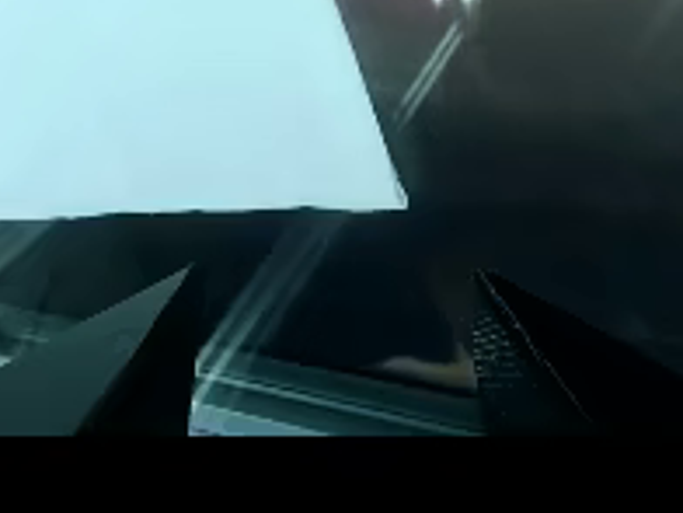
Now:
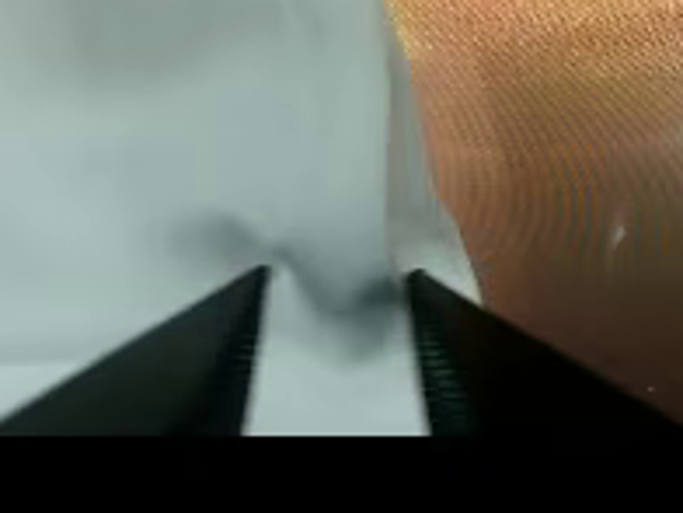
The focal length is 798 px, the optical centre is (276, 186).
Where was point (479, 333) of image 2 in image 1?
on the gripper
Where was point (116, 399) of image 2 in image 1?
on the gripper
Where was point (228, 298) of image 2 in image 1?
on the gripper
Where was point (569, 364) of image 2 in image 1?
on the gripper
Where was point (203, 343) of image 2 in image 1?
on the gripper
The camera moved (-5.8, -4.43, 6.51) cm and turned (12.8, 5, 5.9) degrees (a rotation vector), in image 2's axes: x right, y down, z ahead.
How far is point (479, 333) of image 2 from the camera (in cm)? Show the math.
In image 1: it moves with the camera, so can't triangulate
Estimated depth ≈ 13.7 cm
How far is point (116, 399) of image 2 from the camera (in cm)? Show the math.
In image 1: it moves with the camera, so can't triangulate
Estimated depth ≈ 11.1 cm
